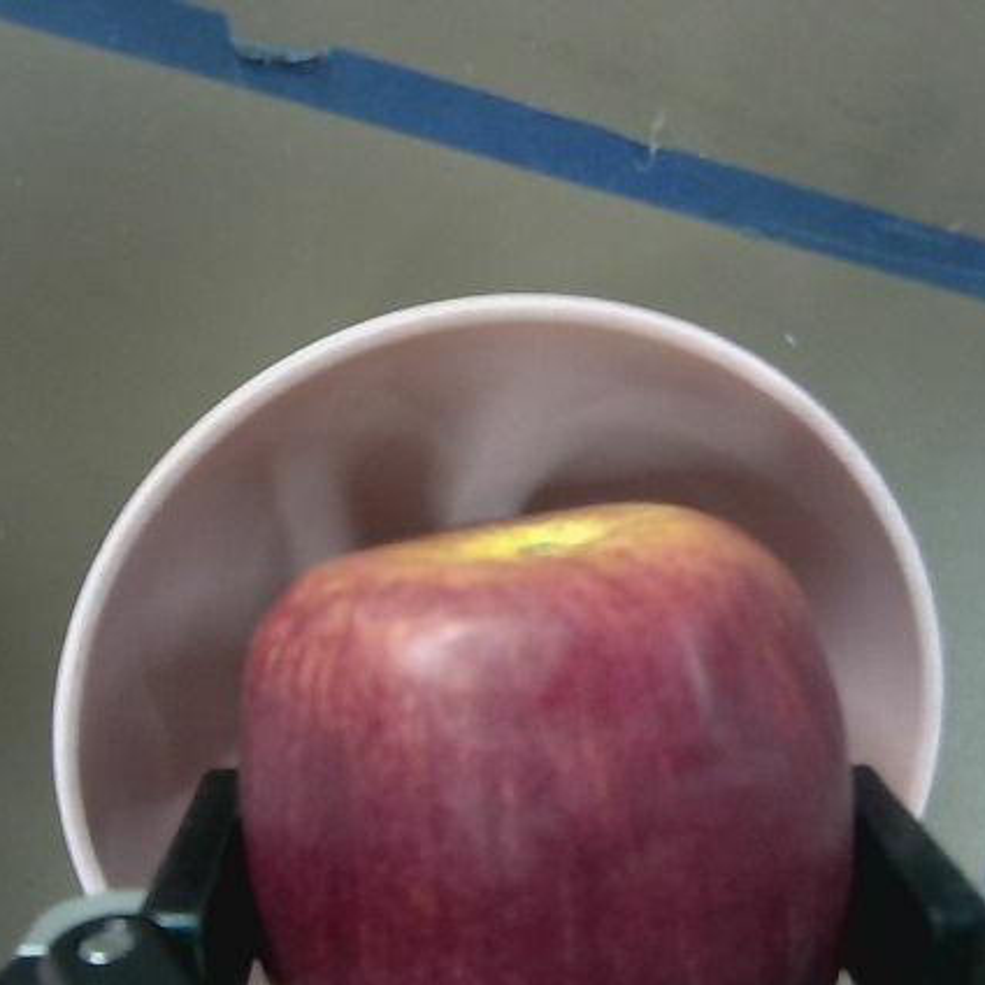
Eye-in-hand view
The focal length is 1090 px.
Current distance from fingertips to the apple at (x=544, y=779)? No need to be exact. Around 0.04 metres to the apple at (x=544, y=779).
